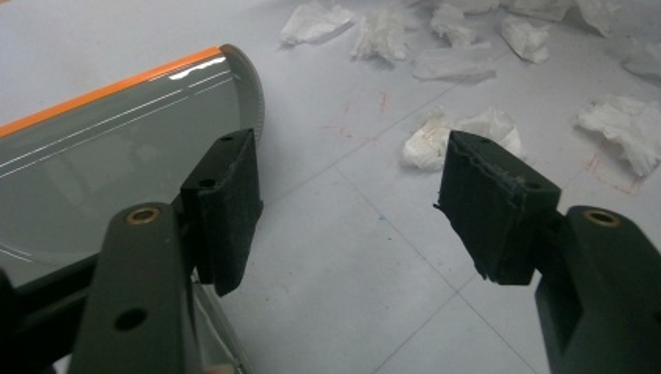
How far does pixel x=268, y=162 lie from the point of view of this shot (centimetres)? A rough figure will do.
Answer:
Somewhere near 20 centimetres.
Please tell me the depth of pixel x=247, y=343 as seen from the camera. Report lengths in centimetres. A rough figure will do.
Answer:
14 centimetres, roughly.
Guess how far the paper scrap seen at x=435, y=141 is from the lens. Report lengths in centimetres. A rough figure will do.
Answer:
The paper scrap seen at x=435, y=141 sits about 20 centimetres away.
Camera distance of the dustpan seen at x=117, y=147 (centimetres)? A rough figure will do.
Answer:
Its depth is about 20 centimetres.
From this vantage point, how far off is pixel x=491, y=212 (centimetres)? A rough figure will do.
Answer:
Roughly 9 centimetres from the viewpoint.
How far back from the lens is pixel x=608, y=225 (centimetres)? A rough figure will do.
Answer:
It's roughly 7 centimetres from the lens.
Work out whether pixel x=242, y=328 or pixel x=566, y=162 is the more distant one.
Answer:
The farther one is pixel x=566, y=162.
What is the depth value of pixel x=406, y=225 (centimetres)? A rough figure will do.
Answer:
Pixel x=406, y=225 sits about 17 centimetres away.
